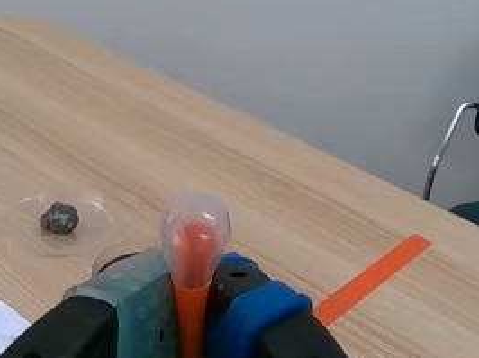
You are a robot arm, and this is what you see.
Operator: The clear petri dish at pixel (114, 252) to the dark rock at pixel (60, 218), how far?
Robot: About 5cm.
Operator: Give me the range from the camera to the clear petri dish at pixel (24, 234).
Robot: About 57cm.
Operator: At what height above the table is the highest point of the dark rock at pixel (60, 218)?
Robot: About 2cm.
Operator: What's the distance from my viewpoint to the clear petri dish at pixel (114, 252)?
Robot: About 57cm.
